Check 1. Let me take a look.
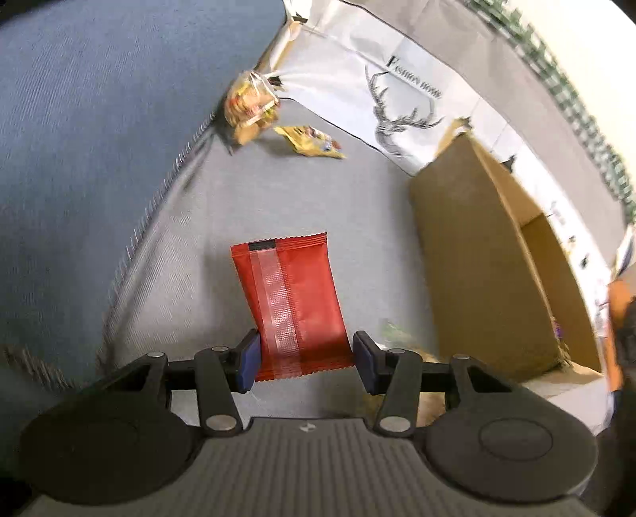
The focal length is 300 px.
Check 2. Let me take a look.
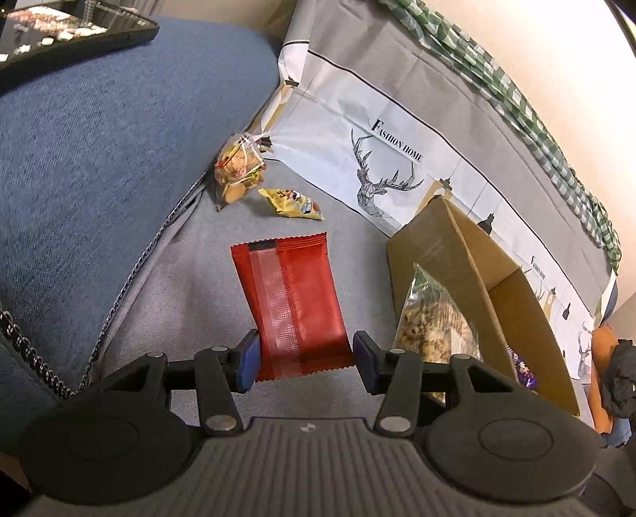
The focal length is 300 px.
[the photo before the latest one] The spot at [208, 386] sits 7.6 centimetres from the camera.
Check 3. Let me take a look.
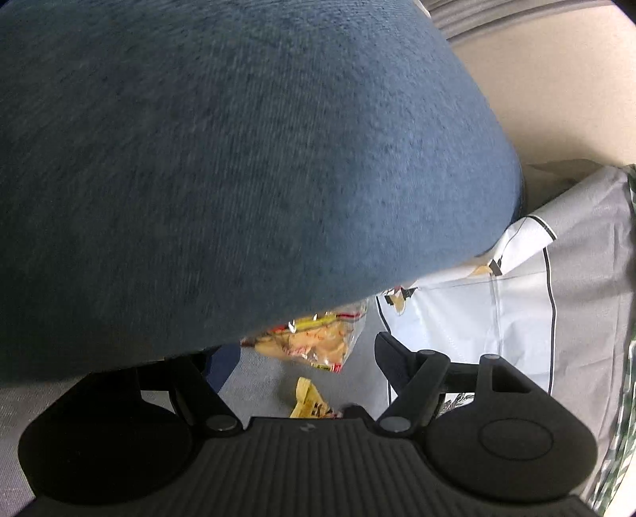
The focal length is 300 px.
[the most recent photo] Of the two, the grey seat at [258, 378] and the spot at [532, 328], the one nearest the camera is the grey seat at [258, 378].
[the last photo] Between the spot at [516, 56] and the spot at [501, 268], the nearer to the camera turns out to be the spot at [501, 268].
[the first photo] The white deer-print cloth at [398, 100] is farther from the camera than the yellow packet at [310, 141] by 20.2 centimetres.
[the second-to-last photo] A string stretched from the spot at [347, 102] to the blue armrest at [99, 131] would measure 54.7 centimetres.
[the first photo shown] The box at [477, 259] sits 27.6 centimetres from the camera.
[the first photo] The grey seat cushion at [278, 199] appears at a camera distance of 28.2 centimetres.
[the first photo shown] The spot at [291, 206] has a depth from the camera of 28.6 centimetres.
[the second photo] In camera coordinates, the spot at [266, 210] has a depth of 37.4 centimetres.
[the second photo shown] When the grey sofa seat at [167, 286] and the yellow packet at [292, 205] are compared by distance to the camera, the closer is the grey sofa seat.
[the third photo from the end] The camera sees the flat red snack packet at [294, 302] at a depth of 15.4 centimetres.
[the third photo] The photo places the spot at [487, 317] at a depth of 35.6 centimetres.
